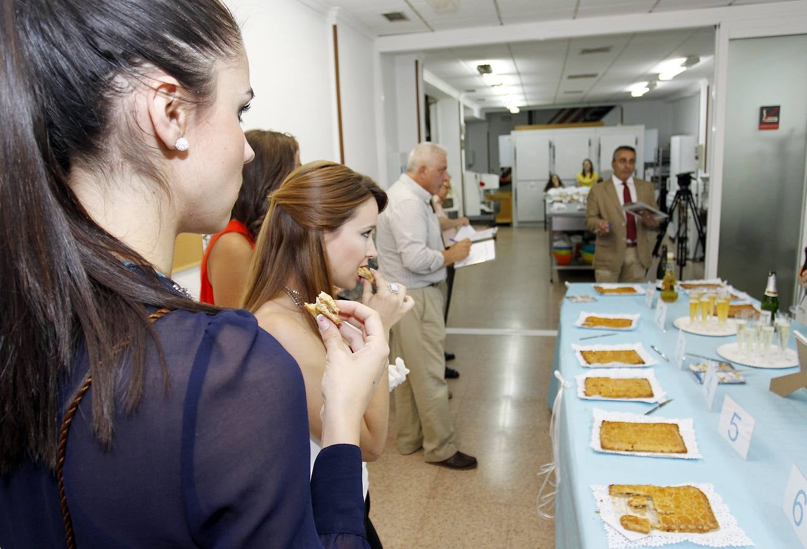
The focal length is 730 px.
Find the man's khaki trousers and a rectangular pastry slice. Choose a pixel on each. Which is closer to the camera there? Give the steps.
Man's khaki trousers: at (423, 378), depth ~ 332.2 cm
Rectangular pastry slice: at (673, 506), depth ~ 173.0 cm
Depths: 173.0 < 332.2
Closer to the camera: rectangular pastry slice
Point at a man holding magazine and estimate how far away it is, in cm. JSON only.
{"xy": [622, 224], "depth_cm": 475.9}
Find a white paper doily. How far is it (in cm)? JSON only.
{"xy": [637, 418], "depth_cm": 210.8}
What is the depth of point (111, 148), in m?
1.086
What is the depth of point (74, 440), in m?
1.048
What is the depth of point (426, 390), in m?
3.322
